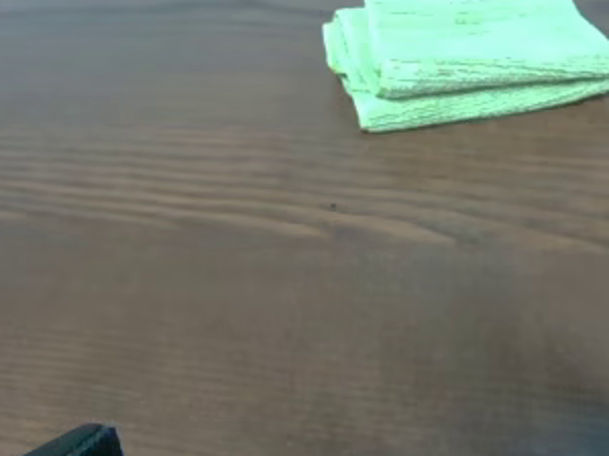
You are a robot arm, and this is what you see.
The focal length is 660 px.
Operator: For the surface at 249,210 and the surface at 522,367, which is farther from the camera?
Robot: The surface at 249,210.
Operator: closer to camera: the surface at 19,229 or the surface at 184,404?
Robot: The surface at 184,404.
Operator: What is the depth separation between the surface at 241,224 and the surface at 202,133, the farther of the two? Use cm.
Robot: 6.3 cm.
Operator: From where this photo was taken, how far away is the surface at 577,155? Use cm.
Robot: 33.5 cm.
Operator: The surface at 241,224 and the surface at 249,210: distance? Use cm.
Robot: 1.0 cm.
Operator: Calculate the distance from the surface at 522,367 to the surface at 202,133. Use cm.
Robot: 23.4 cm.
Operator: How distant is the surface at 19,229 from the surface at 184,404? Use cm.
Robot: 14.9 cm.
